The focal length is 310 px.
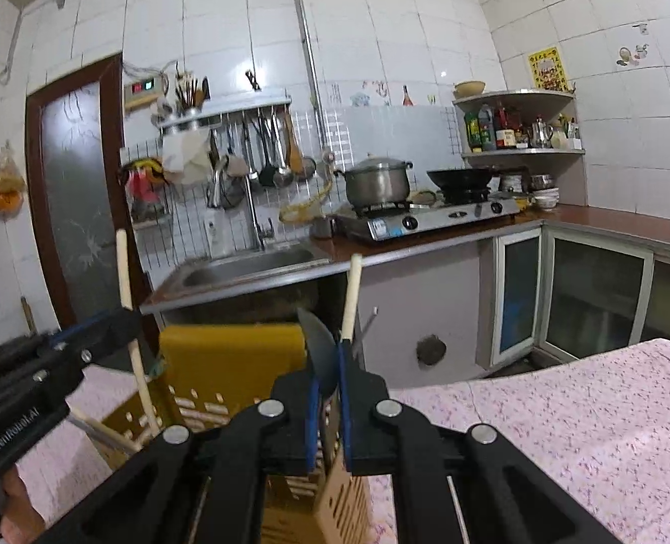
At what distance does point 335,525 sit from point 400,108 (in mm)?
1655

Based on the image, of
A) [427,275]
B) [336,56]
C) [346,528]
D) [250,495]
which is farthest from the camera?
[336,56]

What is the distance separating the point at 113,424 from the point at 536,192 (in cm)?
183.9

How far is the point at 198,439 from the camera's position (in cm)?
7.0

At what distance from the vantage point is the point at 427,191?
1.484m

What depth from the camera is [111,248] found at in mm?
1180

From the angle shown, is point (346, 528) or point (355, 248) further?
point (355, 248)

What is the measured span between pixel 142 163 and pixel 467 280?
134.2cm

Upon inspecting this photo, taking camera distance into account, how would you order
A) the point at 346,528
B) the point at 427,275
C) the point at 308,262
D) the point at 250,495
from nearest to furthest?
the point at 250,495 → the point at 346,528 → the point at 308,262 → the point at 427,275

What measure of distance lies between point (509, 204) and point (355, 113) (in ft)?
2.694

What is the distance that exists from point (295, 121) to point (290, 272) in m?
0.814

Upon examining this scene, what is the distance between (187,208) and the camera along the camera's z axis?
1.238 metres

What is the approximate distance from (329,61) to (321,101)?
0.233 metres

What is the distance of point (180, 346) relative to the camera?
174 mm

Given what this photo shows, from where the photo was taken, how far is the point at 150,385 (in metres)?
0.180

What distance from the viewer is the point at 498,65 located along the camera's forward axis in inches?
59.95

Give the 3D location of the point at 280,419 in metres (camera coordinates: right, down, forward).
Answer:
(-0.014, 0.039, 0.075)

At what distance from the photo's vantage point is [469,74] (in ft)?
4.853

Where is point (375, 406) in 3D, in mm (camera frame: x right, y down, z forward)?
(12, 38, 82)

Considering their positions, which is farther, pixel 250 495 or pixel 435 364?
pixel 435 364

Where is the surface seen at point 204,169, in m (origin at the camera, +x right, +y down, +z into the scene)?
(-0.523, -0.411, 1.115)

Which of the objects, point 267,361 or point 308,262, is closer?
point 267,361

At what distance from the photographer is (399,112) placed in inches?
55.66
